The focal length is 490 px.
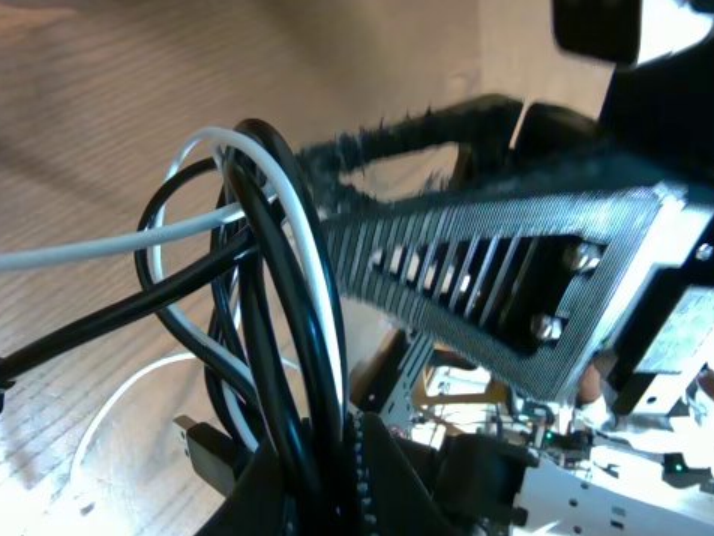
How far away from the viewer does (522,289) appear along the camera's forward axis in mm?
122

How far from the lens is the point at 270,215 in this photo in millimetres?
82

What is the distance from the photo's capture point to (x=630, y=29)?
0.421ft

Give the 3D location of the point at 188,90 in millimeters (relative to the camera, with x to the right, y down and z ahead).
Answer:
(-95, -99, 268)

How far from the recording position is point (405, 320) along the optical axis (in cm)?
12.3

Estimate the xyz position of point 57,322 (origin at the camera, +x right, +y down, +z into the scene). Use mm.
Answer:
(-138, 25, 216)

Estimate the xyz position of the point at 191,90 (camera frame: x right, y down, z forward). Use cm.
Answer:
(-9.4, -10.0, 26.9)

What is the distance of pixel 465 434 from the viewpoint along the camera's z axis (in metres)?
0.422

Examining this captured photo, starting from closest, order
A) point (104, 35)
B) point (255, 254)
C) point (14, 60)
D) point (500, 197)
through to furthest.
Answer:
point (255, 254) → point (500, 197) → point (14, 60) → point (104, 35)

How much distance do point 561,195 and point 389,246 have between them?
3.9 centimetres

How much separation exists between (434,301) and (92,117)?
190 millimetres

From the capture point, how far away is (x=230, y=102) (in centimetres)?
29.8

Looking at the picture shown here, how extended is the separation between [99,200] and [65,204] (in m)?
0.017

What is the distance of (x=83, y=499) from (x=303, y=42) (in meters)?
0.322

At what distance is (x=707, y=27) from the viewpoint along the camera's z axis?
0.121m

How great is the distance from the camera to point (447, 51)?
625 millimetres

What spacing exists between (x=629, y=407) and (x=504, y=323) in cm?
4.4

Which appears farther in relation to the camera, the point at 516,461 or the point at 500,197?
the point at 516,461

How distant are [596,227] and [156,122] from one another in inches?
8.77

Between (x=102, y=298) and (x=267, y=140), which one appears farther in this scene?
(x=102, y=298)

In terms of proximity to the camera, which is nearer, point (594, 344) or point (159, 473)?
point (594, 344)

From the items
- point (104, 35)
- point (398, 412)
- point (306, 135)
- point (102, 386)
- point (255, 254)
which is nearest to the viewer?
point (255, 254)

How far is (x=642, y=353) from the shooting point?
12.7 centimetres
